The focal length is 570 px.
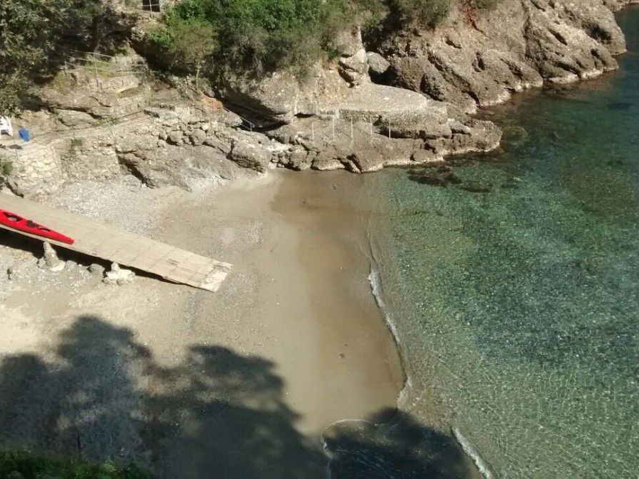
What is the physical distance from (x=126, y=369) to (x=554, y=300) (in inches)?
513

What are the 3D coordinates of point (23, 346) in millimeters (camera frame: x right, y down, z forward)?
(-7965, 2878, 15536)

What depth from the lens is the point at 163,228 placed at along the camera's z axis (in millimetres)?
20999

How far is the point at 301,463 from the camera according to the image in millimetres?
13168

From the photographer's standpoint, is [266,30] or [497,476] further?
[266,30]

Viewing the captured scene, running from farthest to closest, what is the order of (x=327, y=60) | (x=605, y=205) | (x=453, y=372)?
1. (x=327, y=60)
2. (x=605, y=205)
3. (x=453, y=372)

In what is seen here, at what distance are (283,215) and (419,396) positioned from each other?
9837 mm

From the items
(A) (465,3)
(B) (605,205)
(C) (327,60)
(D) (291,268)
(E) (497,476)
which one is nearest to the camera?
(E) (497,476)

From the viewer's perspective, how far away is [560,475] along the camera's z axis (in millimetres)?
12851

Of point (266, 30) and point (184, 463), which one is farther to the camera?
point (266, 30)

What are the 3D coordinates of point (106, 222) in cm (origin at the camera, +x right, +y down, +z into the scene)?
(-770, -61, 2086)

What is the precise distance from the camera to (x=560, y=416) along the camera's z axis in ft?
46.4

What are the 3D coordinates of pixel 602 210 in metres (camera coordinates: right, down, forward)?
(11.45, -1.17, 22.64)

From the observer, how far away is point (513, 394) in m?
14.8

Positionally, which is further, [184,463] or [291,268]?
[291,268]

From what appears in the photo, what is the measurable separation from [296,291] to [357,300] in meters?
2.01

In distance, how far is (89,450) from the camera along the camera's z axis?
518 inches

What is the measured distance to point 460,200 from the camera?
2330cm

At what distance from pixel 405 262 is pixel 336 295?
10.0 feet

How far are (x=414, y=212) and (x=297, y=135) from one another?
727 centimetres

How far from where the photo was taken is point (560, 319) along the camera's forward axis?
1720 cm

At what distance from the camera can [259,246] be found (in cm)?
2037

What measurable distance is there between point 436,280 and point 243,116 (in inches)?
517
